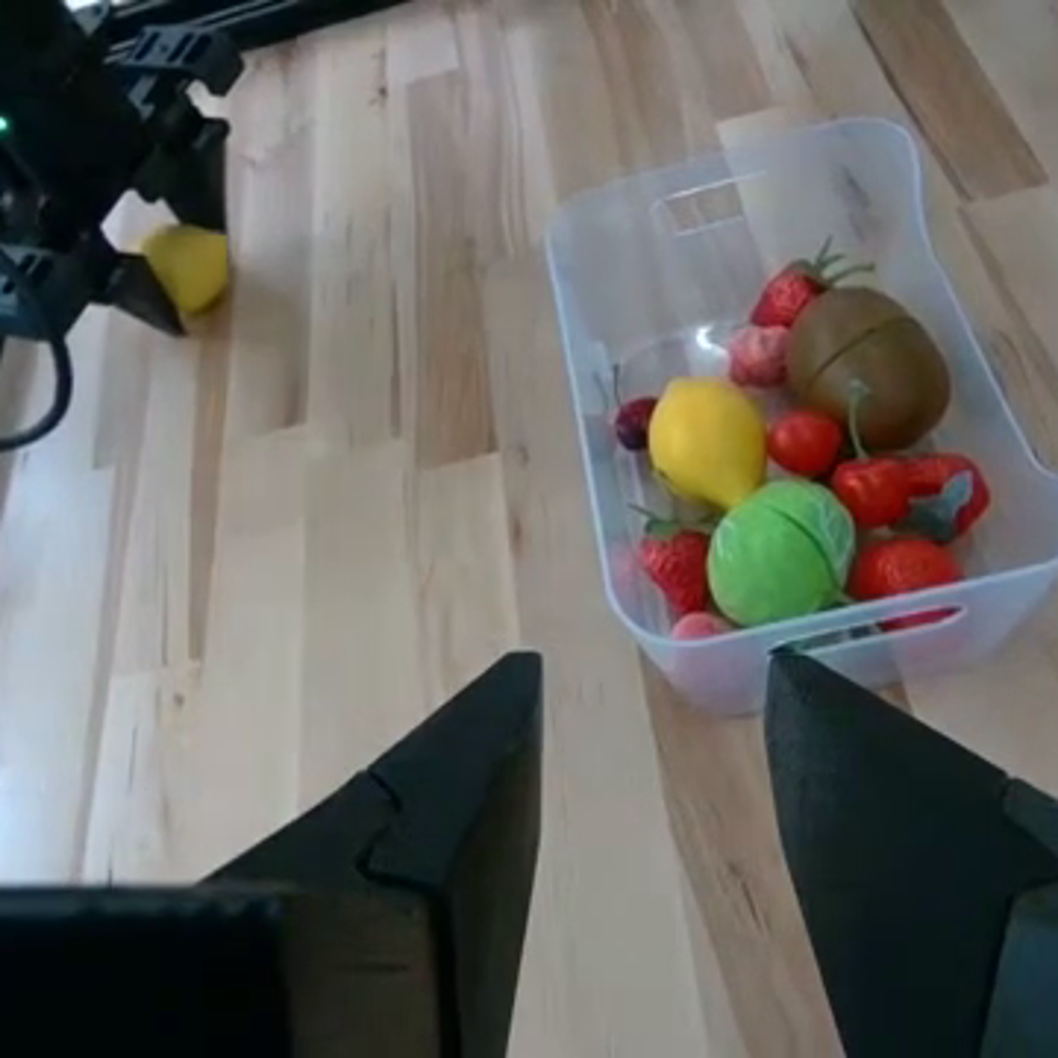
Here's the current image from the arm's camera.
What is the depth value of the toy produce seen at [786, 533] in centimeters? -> About 30.4 cm.
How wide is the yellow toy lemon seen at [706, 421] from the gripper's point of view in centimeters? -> About 4.1 cm.
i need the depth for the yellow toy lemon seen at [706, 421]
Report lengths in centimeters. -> About 34.5 cm.
